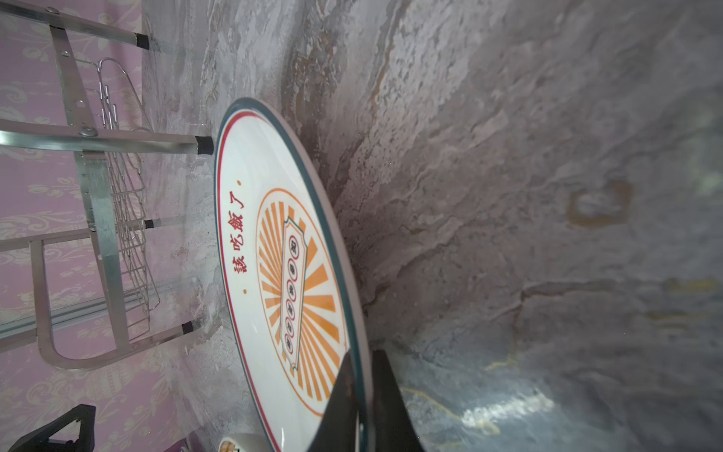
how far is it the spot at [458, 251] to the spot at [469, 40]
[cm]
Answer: I get 6.8cm.
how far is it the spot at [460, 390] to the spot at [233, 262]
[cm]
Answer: I get 17.1cm.
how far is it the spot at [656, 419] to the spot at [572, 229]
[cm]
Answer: I get 5.1cm.
